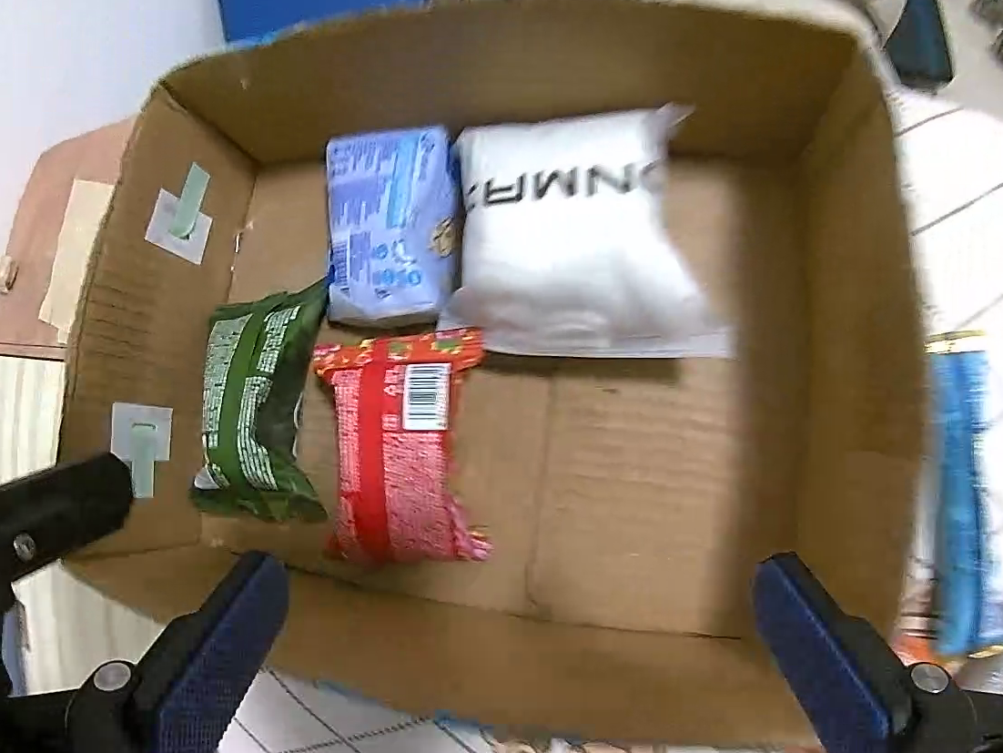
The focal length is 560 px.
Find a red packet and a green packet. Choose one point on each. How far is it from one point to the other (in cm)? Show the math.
Red packet: at (399, 456), depth ≈ 23.5 cm
Green packet: at (253, 409), depth ≈ 23.5 cm
Gap across the image ≈ 7.2 cm
Depth gap = 23.5 - 23.5 = 0.0 cm
Distance = √(gap across the image² + depth gap²) = √(7.2² + 0.0²) = 7.2 cm
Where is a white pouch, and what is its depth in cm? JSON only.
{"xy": [573, 256], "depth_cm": 21.3}
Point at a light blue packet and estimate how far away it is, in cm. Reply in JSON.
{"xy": [391, 237], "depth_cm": 24.3}
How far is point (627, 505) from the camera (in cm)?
25.1
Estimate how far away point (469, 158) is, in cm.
23.4
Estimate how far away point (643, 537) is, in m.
0.25
